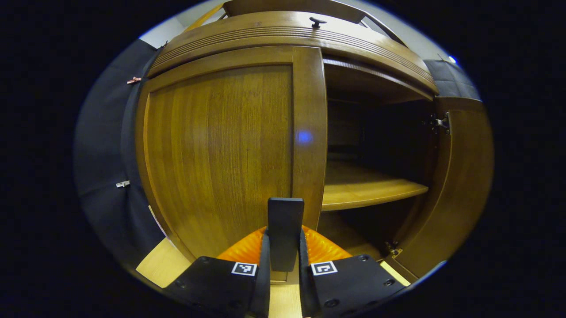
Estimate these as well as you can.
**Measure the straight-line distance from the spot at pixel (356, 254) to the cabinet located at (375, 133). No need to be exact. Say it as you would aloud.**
Forty-four centimetres

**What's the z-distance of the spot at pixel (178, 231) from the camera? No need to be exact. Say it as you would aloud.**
Seventeen centimetres

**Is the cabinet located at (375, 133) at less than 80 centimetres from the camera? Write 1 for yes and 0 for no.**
1

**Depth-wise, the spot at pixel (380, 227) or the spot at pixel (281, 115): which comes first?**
The spot at pixel (281, 115)

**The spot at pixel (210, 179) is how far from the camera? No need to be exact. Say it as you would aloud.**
Fifteen centimetres

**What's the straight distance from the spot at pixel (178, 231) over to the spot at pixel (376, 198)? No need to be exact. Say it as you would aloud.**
Thirty-four centimetres

